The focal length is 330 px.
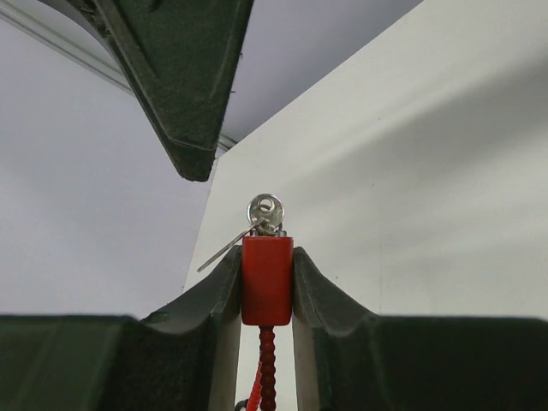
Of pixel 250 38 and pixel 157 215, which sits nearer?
pixel 250 38

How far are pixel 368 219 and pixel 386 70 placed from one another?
21.7 centimetres

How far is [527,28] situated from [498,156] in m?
0.133

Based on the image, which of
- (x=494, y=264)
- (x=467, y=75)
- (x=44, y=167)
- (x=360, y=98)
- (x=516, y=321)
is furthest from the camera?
(x=44, y=167)

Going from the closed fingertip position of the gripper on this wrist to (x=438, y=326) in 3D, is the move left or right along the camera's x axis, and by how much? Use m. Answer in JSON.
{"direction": "right", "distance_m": 0.020}

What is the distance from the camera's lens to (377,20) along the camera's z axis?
0.523 meters

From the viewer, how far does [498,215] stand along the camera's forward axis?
0.255 m

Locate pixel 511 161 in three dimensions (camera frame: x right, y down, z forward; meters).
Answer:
(0.189, -0.039, 0.264)

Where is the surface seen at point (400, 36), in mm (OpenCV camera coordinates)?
(169, -235, 447)

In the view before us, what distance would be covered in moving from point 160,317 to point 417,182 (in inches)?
12.14

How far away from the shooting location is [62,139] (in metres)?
0.594

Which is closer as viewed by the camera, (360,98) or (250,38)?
(360,98)

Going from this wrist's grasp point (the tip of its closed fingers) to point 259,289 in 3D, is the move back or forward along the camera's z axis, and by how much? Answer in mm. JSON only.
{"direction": "back", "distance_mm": 37}

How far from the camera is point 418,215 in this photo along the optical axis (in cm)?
31.2

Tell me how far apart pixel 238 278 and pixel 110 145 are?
639 mm

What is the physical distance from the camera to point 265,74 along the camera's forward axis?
651 mm

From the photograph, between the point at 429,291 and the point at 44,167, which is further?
the point at 44,167

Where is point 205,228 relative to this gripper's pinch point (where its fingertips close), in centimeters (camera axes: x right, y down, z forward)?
(-14.3, 2.0, 55.2)

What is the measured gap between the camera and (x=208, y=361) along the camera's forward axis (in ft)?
0.212

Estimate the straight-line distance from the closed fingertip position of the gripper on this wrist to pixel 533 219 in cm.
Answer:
20.8

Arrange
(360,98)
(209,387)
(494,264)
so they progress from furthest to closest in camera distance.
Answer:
(360,98)
(494,264)
(209,387)

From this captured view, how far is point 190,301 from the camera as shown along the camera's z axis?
0.280ft

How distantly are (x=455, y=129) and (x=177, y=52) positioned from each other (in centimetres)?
31.1

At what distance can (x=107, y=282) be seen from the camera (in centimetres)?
57.8

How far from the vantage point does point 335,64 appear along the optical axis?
602 mm

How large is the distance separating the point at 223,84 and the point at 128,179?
634mm

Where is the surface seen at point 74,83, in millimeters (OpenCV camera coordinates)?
(-388, -244, 636)
